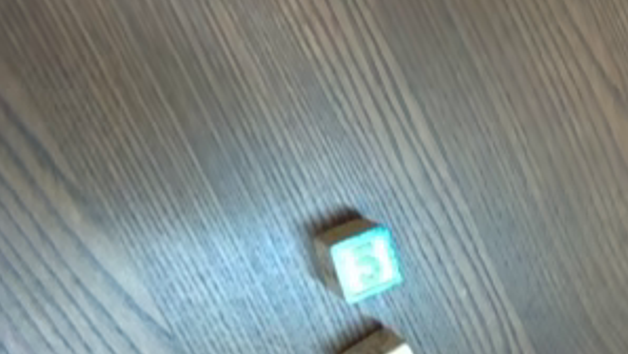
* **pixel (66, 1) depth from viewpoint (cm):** 30.8
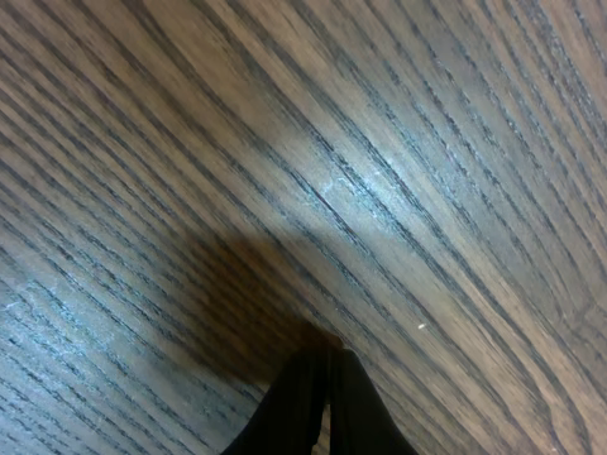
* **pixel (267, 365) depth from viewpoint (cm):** 9.5
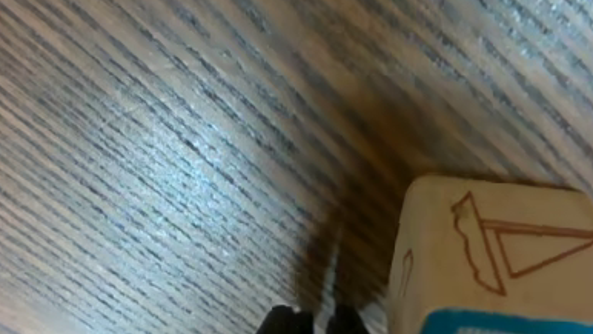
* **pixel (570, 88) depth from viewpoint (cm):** 7.4
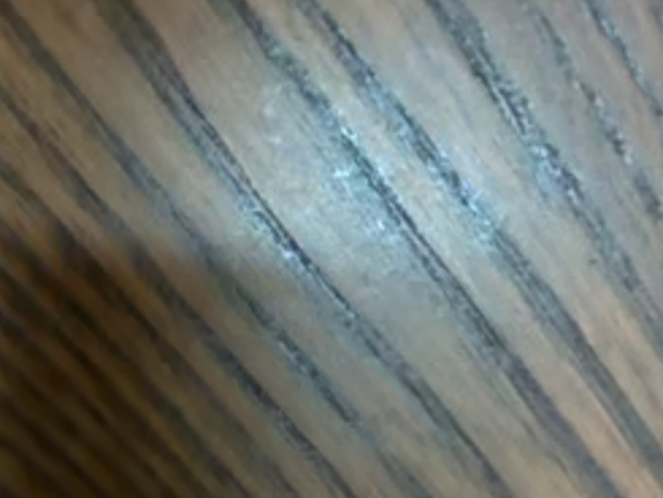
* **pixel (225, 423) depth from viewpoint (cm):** 8.7
